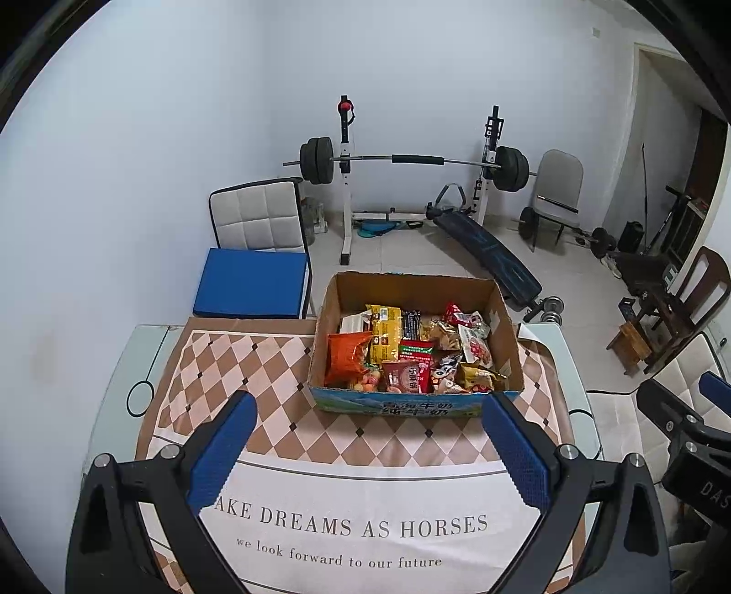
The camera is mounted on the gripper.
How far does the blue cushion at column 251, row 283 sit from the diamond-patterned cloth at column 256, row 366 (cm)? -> Looks like 54.7 cm.
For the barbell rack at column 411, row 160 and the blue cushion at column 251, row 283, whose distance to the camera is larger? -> The farther one is the barbell rack.
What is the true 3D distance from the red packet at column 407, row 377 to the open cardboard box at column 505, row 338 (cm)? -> Close to 19.6 cm.
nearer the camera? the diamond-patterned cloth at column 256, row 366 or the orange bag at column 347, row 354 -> The orange bag is nearer.
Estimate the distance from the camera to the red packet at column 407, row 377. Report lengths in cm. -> It's about 46.9 cm away.
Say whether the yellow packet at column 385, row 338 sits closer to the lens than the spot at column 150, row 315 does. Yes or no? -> Yes.
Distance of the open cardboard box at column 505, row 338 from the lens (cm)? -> The camera is 47.2 cm from the open cardboard box at column 505, row 338.
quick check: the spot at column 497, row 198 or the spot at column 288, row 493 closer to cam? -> The spot at column 288, row 493 is nearer.
